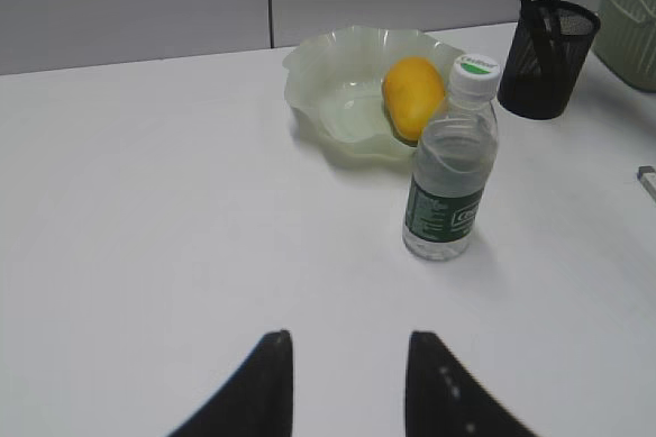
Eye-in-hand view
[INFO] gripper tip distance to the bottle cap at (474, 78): 27.9 cm
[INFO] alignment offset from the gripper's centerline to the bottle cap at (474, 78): 8.4 cm to the right, 3.6 cm up
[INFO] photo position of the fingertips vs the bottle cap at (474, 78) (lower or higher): lower
